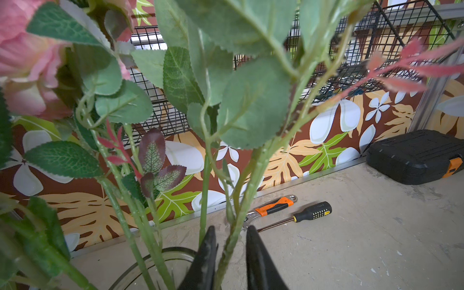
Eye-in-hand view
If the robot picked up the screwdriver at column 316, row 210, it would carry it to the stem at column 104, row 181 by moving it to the left in the frame.
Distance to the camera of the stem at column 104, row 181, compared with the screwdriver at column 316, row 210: closer.
